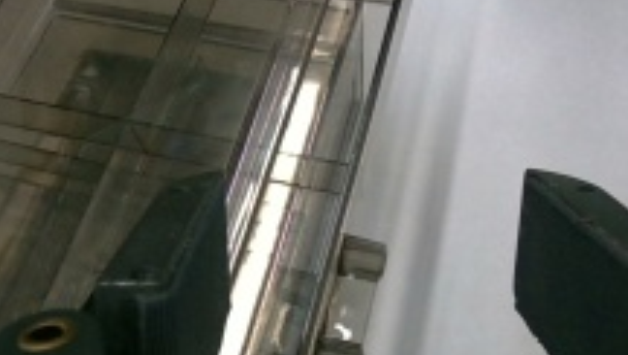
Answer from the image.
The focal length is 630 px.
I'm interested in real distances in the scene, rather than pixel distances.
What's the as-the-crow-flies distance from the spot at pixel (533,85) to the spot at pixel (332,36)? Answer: About 12.3 cm apart.
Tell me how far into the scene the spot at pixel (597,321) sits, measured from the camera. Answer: It's about 8.0 cm away.
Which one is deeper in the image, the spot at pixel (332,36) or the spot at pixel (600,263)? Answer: That's the spot at pixel (332,36).
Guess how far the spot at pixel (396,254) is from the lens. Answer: 24.6 cm, roughly.
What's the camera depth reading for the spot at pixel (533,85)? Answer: It's about 27.8 cm away.
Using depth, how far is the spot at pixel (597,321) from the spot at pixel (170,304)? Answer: 5.3 cm
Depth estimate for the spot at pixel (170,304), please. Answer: The depth is 7.1 cm.
